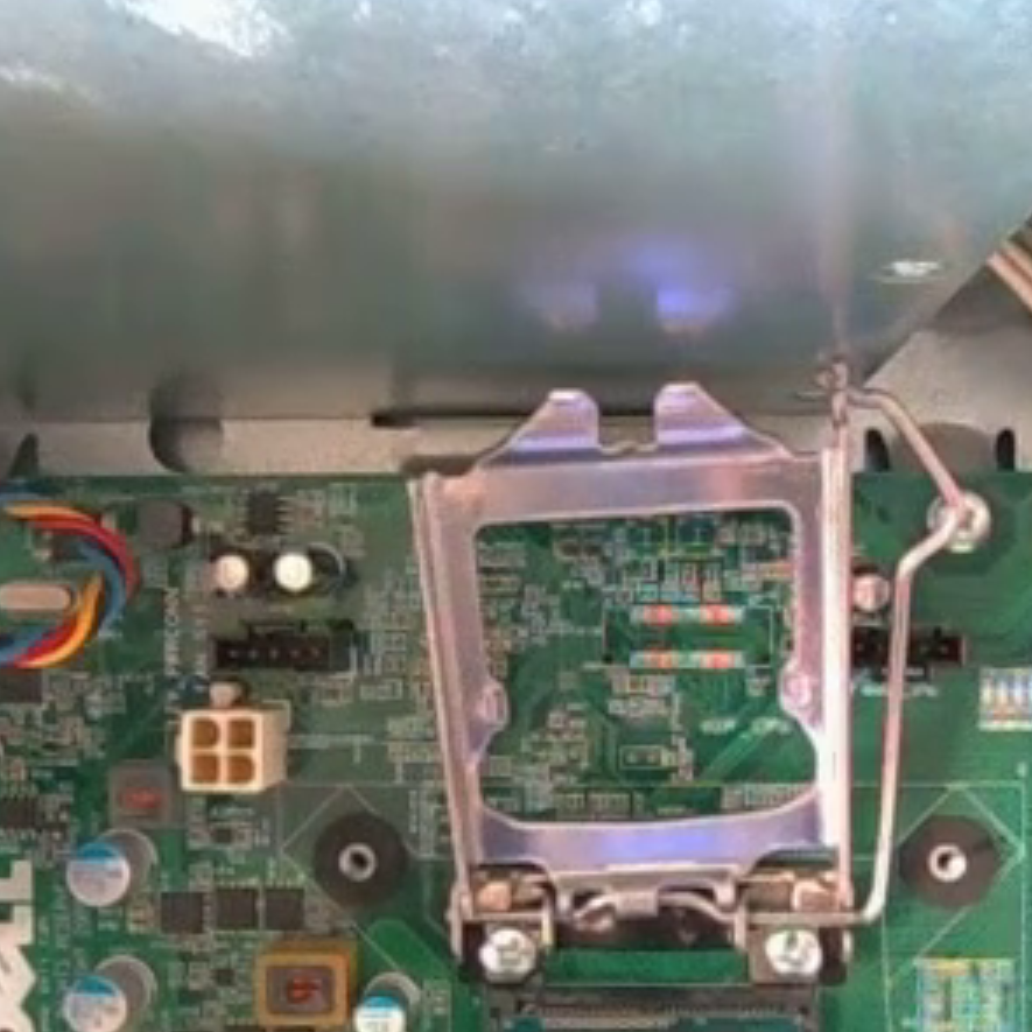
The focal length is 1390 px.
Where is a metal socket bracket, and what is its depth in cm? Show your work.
Pixel: (708, 463)
Opposite edges: (435, 669), (846, 632)
Apparent size = sqrt((846 - 435)^2 + (669 - 632)^2) = 413 px
Real size: about 4.8 cm
Depth = focal length * real size / apparent size = 1390 * 4.8 / 413 = 16.2 cm
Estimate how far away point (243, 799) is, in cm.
18.0
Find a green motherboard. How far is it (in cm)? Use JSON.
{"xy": [638, 631], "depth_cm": 17.9}
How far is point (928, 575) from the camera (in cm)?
17.9
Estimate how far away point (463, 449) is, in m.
0.186
